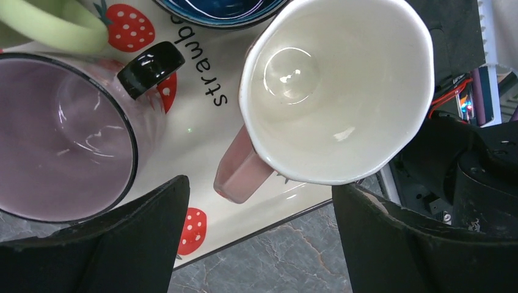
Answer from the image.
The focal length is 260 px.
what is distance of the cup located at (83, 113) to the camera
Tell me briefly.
Its depth is about 207 millimeters.
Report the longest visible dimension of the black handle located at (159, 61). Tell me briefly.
Roughly 34 millimeters.
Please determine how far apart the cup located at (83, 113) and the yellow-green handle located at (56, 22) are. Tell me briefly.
~110 millimeters
